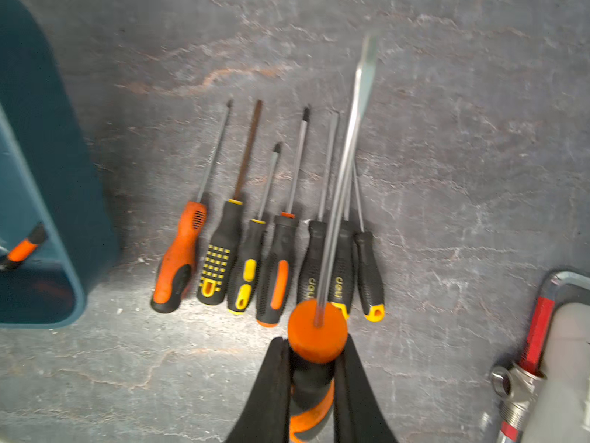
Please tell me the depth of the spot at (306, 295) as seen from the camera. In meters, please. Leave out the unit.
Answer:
0.226
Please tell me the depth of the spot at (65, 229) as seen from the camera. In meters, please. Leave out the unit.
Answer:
0.183
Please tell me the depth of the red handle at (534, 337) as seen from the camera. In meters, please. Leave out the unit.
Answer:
0.222
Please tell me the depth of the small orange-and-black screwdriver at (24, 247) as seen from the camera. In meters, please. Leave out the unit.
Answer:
0.252
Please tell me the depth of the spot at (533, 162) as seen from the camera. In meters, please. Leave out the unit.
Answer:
0.227
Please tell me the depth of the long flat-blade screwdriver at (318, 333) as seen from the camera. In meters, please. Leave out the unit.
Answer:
0.085
